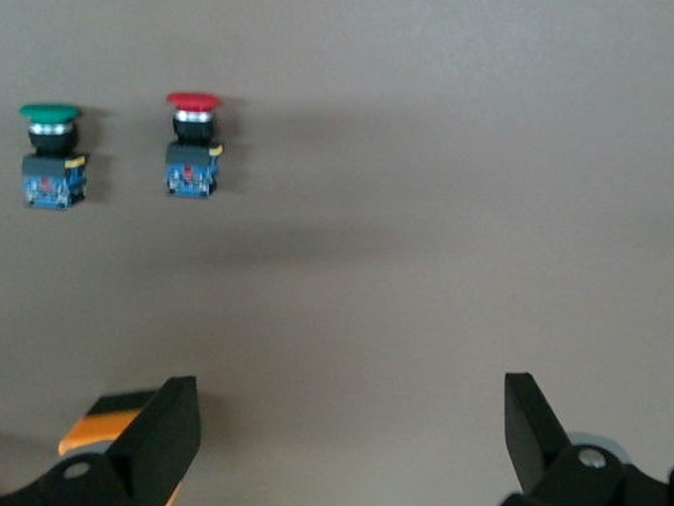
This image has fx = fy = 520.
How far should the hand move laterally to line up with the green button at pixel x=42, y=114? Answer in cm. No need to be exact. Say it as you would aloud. twenty-four centimetres to the left
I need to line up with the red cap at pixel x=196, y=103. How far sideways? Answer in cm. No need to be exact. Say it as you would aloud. thirteen centimetres to the left
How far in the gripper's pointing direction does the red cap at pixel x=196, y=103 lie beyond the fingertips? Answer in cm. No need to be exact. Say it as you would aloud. twenty-four centimetres
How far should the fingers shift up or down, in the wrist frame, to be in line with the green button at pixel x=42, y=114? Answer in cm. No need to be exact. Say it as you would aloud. nine centimetres up
